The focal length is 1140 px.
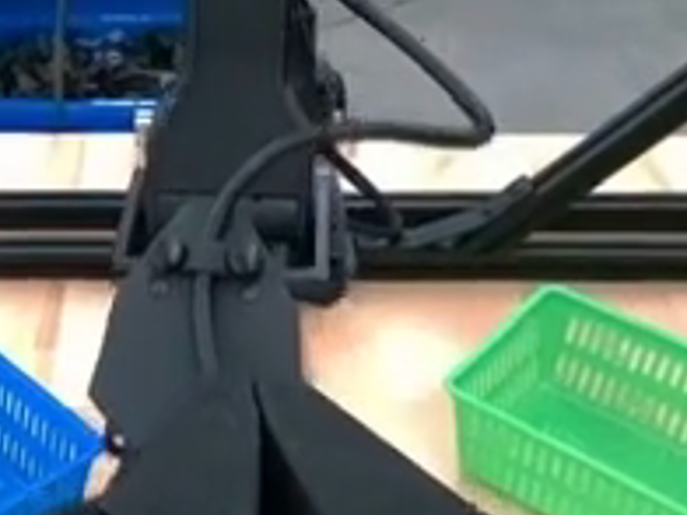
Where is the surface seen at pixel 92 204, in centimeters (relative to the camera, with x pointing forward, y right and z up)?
(72.9, -16.5, 3.4)

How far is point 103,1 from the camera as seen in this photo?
251.3 cm

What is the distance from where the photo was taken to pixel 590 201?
0.782m

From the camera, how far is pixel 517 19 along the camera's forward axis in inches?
125.17

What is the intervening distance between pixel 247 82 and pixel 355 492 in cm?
34.5

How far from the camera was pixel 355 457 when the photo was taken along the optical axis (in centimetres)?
8.6

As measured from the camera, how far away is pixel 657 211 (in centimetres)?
77.8

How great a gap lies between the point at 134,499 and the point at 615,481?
0.477m

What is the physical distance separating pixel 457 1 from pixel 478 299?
2.656m

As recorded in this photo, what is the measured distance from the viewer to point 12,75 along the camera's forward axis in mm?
2439

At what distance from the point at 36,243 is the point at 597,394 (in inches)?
13.34

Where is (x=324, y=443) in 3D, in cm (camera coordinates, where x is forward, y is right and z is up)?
(8.8, -0.2, -1.4)

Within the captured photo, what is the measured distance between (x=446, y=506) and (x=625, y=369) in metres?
0.558

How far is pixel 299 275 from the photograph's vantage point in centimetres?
40.7

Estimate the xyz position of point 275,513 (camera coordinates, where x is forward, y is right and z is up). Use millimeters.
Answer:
(86, -5, -19)

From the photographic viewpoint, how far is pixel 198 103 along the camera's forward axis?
41.3 cm

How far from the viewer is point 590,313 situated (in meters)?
0.619
